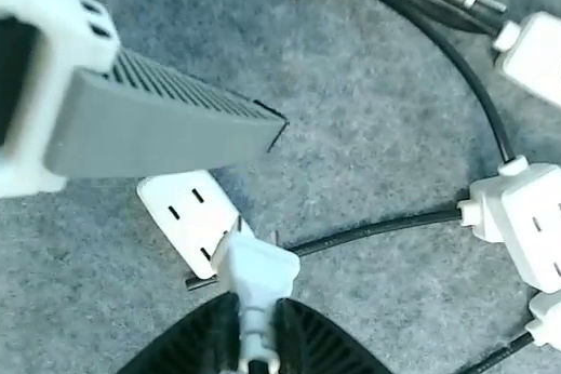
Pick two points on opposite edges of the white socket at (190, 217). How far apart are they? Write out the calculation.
True span ≈ 3.1 cm
Endpoints: (166, 236), (225, 192)
Span in the image = √((225 − 166)² + (236 − 192)²) = 74 px
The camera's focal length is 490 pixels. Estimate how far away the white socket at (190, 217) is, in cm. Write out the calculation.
Depth = focal length × true span / span in the image = 490 × 3.1 / 74 = 20.5 cm
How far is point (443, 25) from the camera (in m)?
0.228
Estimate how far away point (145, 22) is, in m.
0.215
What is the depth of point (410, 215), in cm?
23.6
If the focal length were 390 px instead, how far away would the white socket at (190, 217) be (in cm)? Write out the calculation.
Depth = focal length × true span / span in the image = 390 × 3.1 / 74 = 16.3 cm
